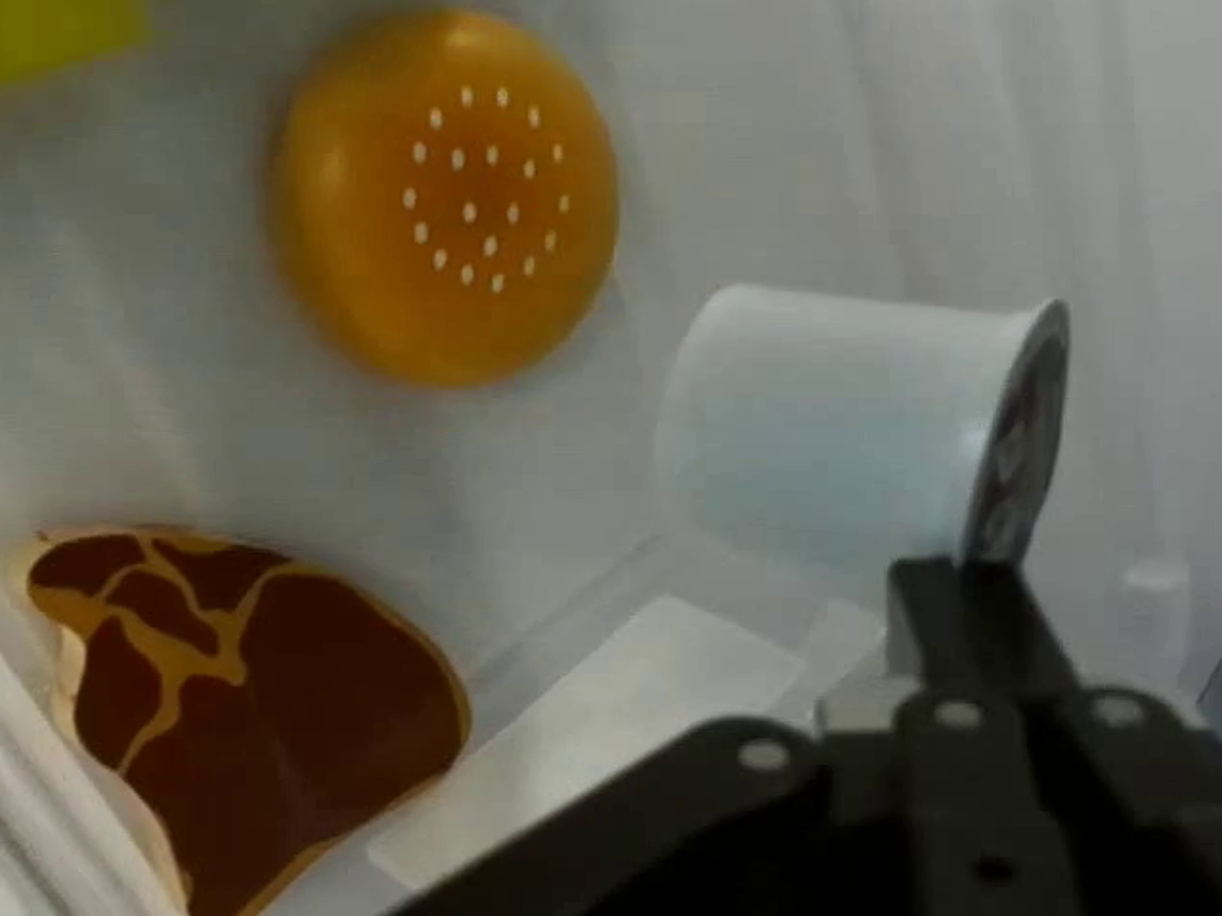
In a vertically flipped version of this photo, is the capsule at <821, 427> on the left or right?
right
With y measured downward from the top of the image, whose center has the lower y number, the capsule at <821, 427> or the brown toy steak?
the capsule
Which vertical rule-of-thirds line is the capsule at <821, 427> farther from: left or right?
left
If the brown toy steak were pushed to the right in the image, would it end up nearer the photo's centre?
yes
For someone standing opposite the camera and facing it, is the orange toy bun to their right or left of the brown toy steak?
left
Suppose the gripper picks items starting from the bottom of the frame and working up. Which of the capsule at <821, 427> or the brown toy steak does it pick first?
the brown toy steak
